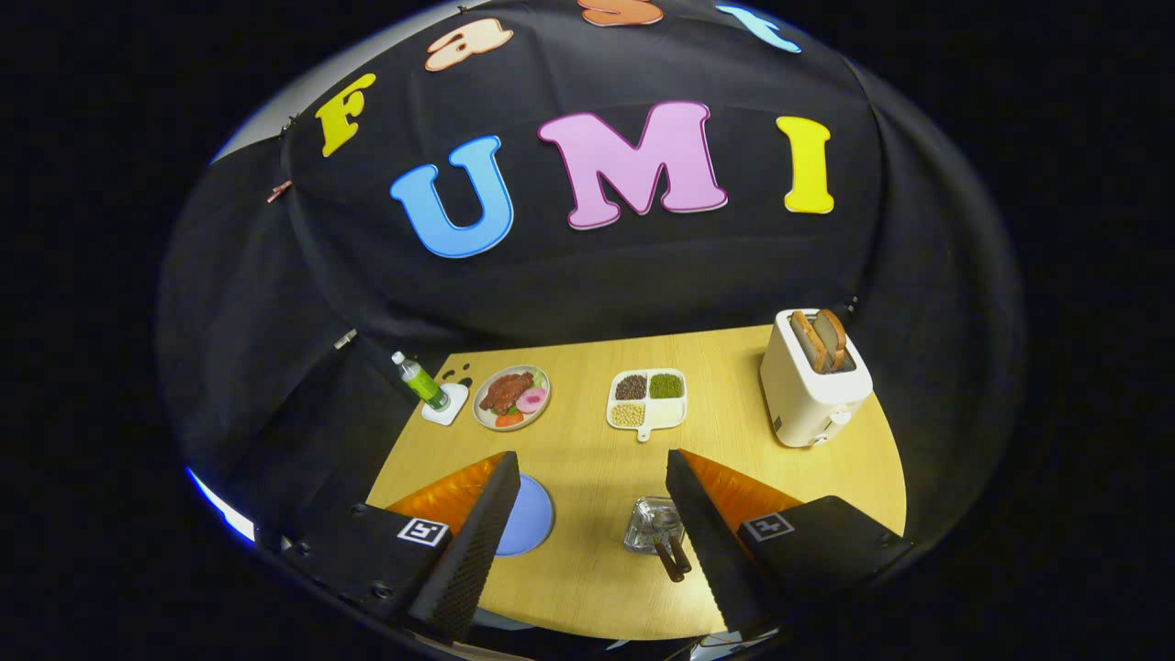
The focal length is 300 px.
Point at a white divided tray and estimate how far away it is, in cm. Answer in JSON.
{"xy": [663, 409], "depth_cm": 57.7}
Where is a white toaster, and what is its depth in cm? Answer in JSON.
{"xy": [813, 400], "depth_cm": 32.4}
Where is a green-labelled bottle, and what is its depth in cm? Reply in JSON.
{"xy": [414, 375], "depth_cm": 67.8}
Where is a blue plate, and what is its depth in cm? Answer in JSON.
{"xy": [528, 524], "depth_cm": 42.9}
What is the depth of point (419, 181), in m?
0.60
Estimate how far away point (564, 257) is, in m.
0.74
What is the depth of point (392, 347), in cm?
103.0
